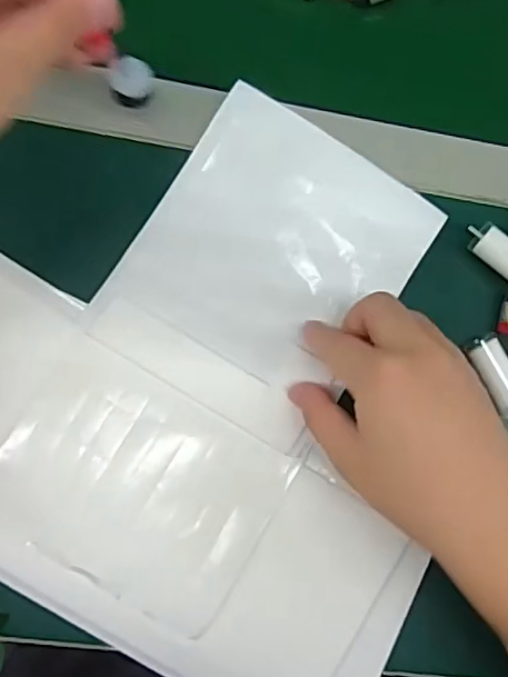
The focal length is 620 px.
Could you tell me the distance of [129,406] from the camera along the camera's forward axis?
380 mm

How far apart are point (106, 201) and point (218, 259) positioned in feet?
0.307

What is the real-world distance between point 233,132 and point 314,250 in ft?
0.280

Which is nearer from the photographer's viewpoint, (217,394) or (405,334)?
(405,334)

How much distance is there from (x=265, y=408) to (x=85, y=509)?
0.117 m

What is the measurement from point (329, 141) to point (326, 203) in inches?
1.46

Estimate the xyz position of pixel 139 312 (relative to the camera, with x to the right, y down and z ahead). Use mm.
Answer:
(-67, -16, 384)

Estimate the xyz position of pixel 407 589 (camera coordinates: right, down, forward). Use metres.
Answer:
(0.092, 0.149, 0.363)

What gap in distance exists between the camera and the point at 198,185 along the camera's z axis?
385 mm

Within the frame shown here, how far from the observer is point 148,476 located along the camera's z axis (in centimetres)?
37.6

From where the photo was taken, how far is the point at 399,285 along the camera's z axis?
382 mm

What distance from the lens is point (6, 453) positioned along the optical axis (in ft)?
1.225

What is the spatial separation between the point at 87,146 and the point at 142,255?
85mm

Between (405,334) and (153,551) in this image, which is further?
(153,551)

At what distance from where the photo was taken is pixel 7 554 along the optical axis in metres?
0.361

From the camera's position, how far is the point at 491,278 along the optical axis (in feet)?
1.224

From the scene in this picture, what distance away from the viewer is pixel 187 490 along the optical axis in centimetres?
37.4

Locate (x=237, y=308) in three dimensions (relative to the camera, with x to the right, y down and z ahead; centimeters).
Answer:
(-0.9, -1.9, 38.7)

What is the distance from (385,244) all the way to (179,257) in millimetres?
126

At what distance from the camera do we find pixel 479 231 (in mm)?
371
